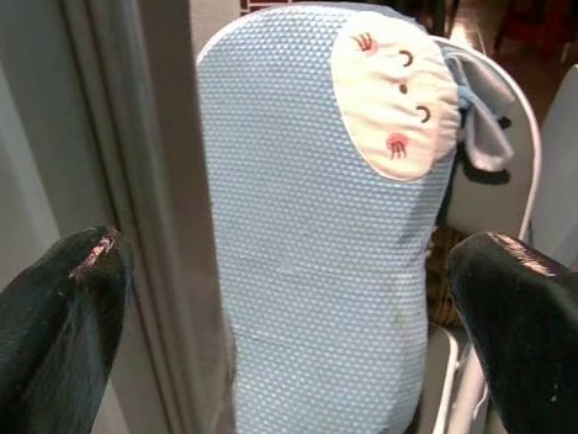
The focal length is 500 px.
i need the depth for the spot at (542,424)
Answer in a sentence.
It's 7.6 cm away.
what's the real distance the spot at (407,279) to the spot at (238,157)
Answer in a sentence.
That's roughly 20.5 cm.
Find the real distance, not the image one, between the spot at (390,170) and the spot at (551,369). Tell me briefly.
Around 40.7 cm.
